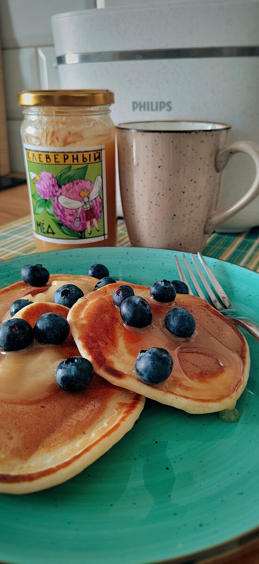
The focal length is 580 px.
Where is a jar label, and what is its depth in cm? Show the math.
Location: (67, 193)
Edge pixels: (57, 147), (81, 244)
Apparent span = sqrt((81 - 57)^2 + (244 - 147)^2) = 100 px
Real span ≈ 6.9 cm
Depth = focal length * real span / apparent span = 580 * 6.9 / 100 = 40.0 cm
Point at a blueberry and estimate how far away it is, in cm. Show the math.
Location: (153, 365)
Edge pixels: (138, 376), (169, 354)
Apparent span = sqrt((169 - 138)^2 + (376 - 354)^2) = 38 px
Real span ≈ 1.9 cm
Depth = focal length * real span / apparent span = 580 * 1.9 / 38 = 29.0 cm
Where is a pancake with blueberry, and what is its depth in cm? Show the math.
Location: (162, 344)
Edge pixels: (73, 307), (245, 380)
Apparent span = sqrt((245 - 73)^2 + (380 - 307)^2) = 187 px
Real span ≈ 9.9 cm
Depth = focal length * real span / apparent span = 580 * 9.9 / 187 = 30.7 cm
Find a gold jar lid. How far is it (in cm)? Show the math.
Location: (65, 98)
Edge pixels: (18, 98), (113, 97)
Apparent span = sqrt((113 - 18)^2 + (98 - 97)^2) = 95 px
Real span ≈ 6.2 cm
Depth = focal length * real span / apparent span = 580 * 6.2 / 95 = 37.9 cm
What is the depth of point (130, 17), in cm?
43.6
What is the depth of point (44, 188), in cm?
40.4
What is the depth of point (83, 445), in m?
0.27
